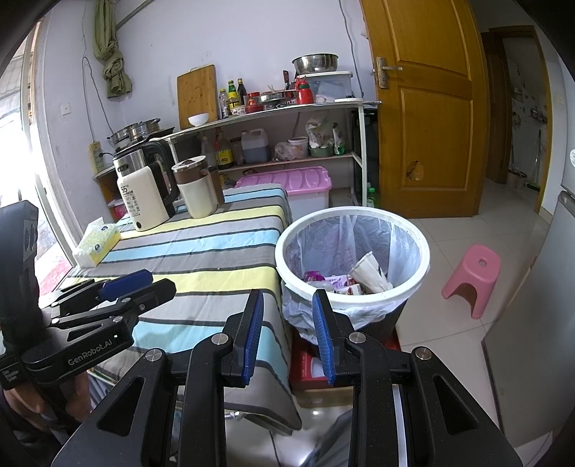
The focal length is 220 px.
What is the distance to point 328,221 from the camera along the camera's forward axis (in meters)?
0.43

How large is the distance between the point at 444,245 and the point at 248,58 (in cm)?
169.3

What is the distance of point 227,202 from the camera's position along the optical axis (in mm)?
560

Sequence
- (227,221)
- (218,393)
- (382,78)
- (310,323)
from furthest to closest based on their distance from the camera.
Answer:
(382,78) → (227,221) → (310,323) → (218,393)

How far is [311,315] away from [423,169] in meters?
1.24

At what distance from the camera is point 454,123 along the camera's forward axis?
0.87 metres

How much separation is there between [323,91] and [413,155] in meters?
0.62

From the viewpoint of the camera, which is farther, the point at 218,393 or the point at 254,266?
the point at 254,266

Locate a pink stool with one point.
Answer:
(474, 277)

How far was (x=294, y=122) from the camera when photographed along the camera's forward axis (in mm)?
1324

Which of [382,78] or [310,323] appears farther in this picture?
[382,78]

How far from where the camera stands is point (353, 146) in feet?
4.15

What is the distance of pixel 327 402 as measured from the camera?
19.15 inches

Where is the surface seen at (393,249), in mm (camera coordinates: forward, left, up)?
(378, -201, -15)

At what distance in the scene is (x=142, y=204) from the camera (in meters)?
0.48

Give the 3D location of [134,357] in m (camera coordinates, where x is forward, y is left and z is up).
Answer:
(0.203, 0.192, -0.148)

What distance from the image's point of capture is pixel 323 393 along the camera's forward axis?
431 millimetres

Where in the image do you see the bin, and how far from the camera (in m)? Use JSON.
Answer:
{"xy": [352, 287], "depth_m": 0.350}

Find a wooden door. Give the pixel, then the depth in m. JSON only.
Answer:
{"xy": [431, 119], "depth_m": 0.897}

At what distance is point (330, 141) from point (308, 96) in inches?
15.06

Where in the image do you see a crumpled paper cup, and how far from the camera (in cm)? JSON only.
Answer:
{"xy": [370, 275], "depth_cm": 35.6}
